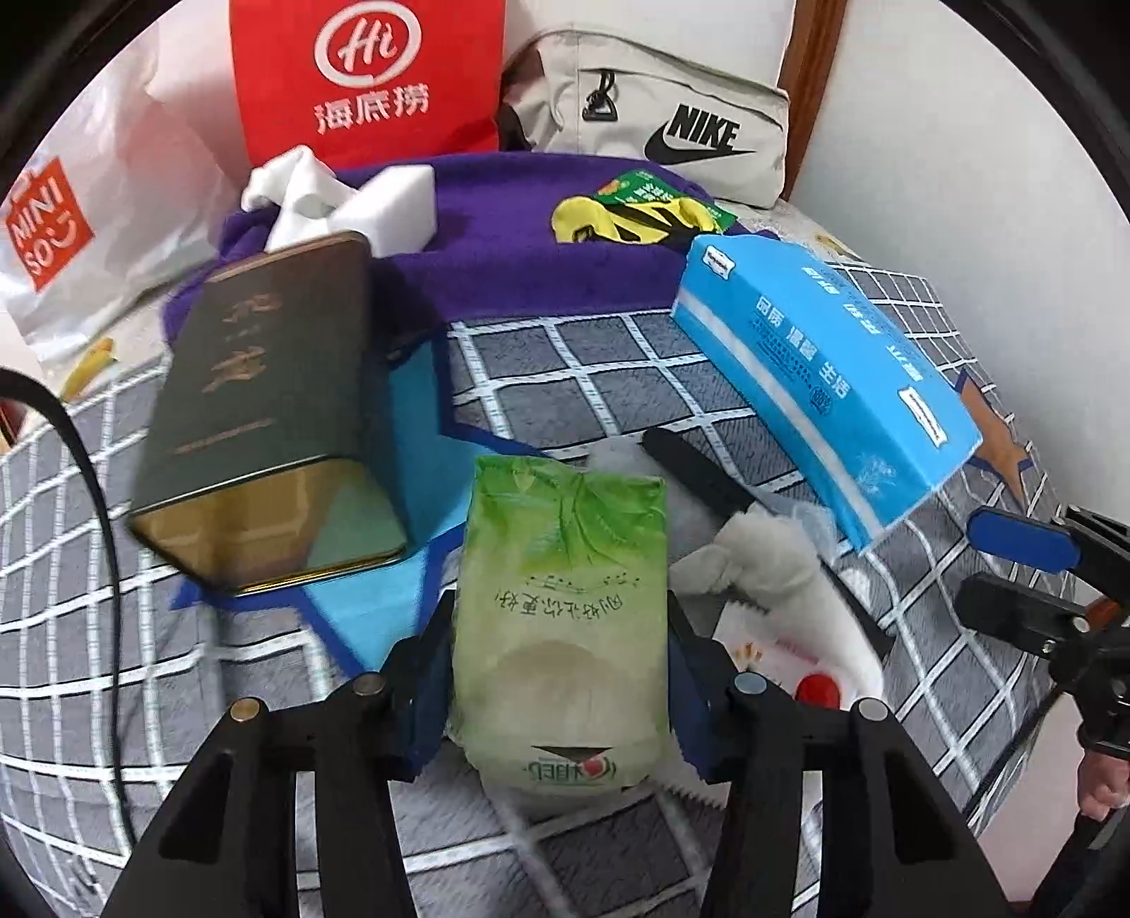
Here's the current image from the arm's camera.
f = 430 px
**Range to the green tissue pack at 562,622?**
92 millimetres.

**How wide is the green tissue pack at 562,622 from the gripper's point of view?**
48 millimetres.

